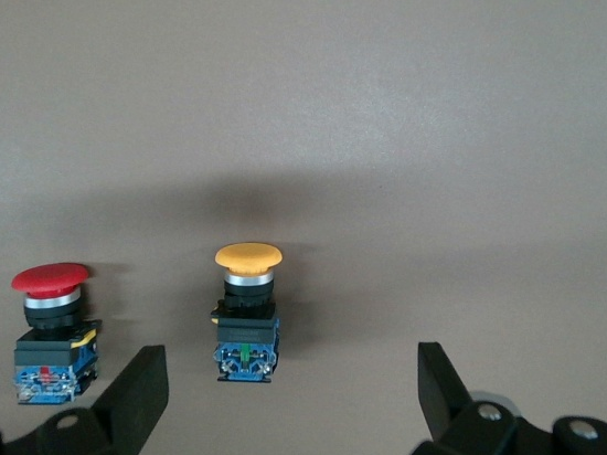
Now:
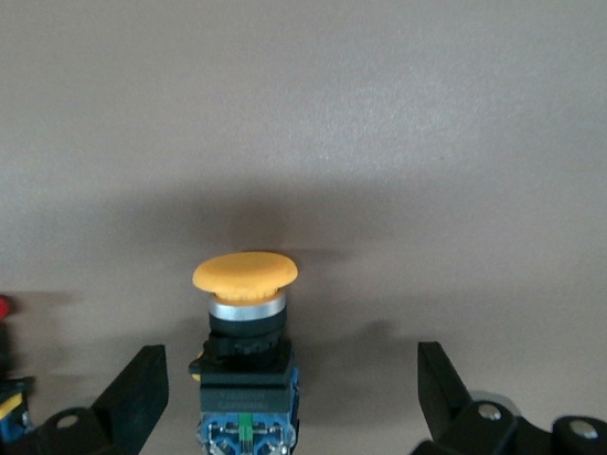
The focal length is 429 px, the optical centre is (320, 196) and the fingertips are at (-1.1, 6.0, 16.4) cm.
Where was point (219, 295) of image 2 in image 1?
[231, 269]
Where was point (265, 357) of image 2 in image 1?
[259, 309]
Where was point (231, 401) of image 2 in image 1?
[236, 336]
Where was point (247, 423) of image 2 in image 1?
[246, 350]
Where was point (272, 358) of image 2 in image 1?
[263, 310]
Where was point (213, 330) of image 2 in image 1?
[227, 291]
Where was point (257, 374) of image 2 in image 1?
[254, 319]
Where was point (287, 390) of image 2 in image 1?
[272, 330]
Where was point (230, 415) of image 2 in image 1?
[235, 345]
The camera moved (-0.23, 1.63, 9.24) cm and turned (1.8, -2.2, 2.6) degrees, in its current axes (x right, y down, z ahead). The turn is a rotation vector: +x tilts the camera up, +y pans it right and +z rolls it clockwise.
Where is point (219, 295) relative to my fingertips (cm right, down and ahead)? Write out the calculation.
In image 1: (231, 269)
Lens distortion: small
With the camera's turn undone = (231, 269) rotated by (-1.8, 2.2, -2.6) degrees = (251, 286)
Parallax in x = 251 - 219 = 32 px
Pixels from centre = 251 - 320 = -69 px
Depth = (focal length · move right - pixels from centre · move ahead) / parallax = (429 · (-0.23) - (-69) · 9.24) / 32 = (-98.67 - (-637.56)) / 32 = 538.89 / 32 = 16.8 cm
Right of the camera = (x - centre x) · depth / focal length = (219 - 320) · 16.8 / 429 = -4.0 cm
Down from the camera = (y - centre y) · depth / focal length = (295 - 196) · 16.8 / 429 = 3.9 cm
Offset = (right, down, depth) - fingertips = (-4.0, 3.9, 16.8) - (-1.1, 6.0, 16.4) = (-2.9, -2.1, 0.4) cm
If I closed now, would that point be between the fingertips? no
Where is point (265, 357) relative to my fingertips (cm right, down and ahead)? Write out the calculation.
In image 1: (259, 309)
Lens distortion: small
With the camera's turn undone = (259, 309) rotated by (-1.8, 2.2, -2.6) degrees = (281, 325)
Parallax in y = 325 - 357 = -32 px
Pixels from centre = 325 - 196 = 129 px
Depth = (focal length · move down - pixels from centre · move ahead) / parallax = (429 · 1.63 - 129 · 9.24) / (-32) = (699.27 - 1191.96) / (-32) = -492.69 / (-32) = 15.4 cm
Right of the camera = (x - centre x) · depth / focal length = (265 - 320) · 15.4 / 429 = -2.0 cm
Down from the camera = (y - centre y) · depth / focal length = (357 - 196) · 15.4 / 429 = 5.8 cm
Offset = (right, down, depth) - fingertips = (-2.0, 5.8, 15.4) - (-1.1, 6.0, 16.4) = (-0.9, -0.2, -1.0) cm
If I closed now, would that point be between the fingertips? yes
